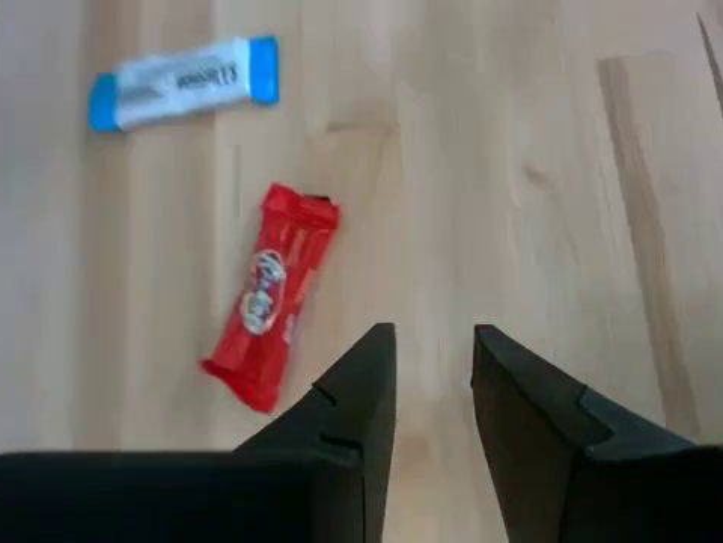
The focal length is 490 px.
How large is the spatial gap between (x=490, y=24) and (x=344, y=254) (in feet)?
0.403

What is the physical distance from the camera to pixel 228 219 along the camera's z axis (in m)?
0.231

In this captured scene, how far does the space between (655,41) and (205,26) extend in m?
0.214

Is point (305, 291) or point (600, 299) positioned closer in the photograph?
point (600, 299)

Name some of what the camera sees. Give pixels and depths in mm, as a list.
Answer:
- red candy [270, 294]: 204 mm

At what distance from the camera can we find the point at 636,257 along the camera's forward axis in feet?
0.600

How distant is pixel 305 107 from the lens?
232 millimetres

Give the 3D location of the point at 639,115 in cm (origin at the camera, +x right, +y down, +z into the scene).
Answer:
(11.4, -6.4, 19.3)

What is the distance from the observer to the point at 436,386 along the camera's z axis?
0.633ft

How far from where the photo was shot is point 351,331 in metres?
0.206

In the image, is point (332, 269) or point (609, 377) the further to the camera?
point (332, 269)

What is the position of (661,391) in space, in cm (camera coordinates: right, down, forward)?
(11.0, 4.4, 17.2)

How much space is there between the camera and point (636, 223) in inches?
7.29

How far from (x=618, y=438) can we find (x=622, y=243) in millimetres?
148

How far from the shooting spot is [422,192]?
0.210 metres

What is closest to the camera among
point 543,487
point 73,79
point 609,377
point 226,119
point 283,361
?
point 543,487

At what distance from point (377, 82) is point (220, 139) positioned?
0.079m

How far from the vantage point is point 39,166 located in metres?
0.264
